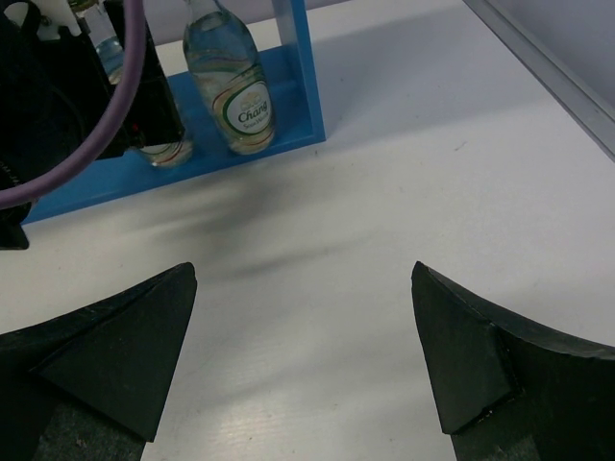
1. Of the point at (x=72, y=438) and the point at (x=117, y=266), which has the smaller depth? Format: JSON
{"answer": "point at (x=72, y=438)"}
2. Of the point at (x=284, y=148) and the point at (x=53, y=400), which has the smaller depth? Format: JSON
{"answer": "point at (x=53, y=400)"}
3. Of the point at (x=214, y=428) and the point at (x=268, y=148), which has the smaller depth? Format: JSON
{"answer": "point at (x=214, y=428)"}
